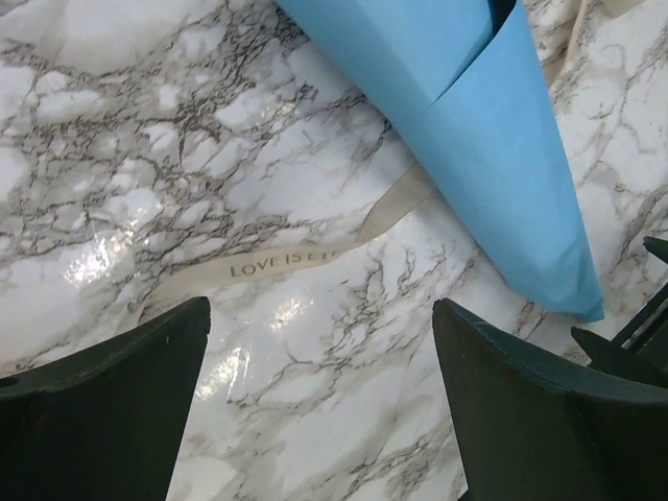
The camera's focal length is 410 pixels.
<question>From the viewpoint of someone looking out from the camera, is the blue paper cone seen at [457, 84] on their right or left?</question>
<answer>right</answer>
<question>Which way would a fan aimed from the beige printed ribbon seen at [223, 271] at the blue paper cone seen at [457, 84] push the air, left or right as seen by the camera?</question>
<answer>right</answer>
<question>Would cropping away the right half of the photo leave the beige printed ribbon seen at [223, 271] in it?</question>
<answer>yes</answer>
